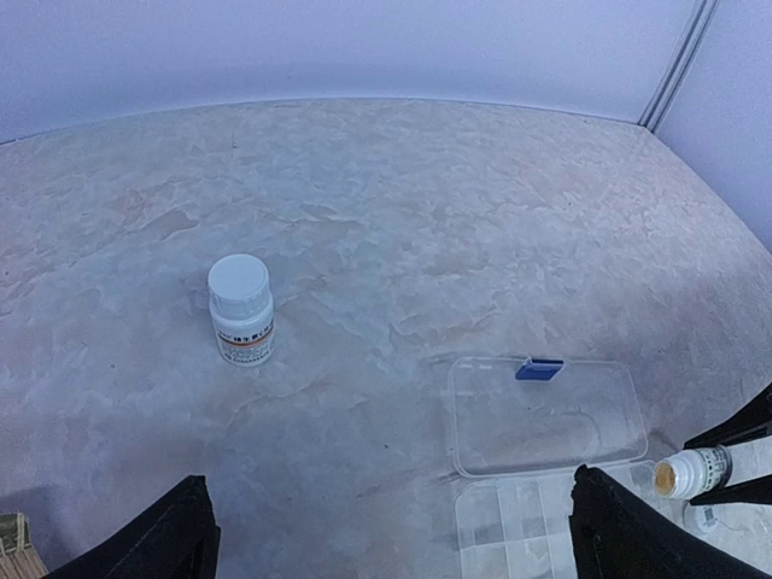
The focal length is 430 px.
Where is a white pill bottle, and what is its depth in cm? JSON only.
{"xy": [239, 288], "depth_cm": 18.6}
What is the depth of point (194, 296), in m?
0.246
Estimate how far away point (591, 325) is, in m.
0.294
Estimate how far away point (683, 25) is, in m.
0.542
